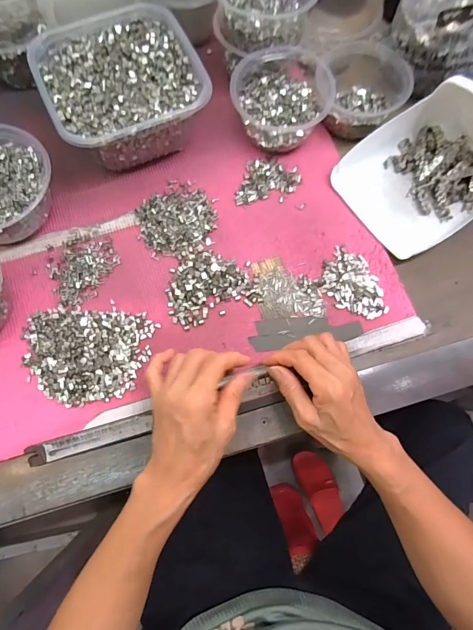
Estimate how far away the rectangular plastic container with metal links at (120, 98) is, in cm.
44.5
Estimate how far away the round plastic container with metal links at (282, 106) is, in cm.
45.0
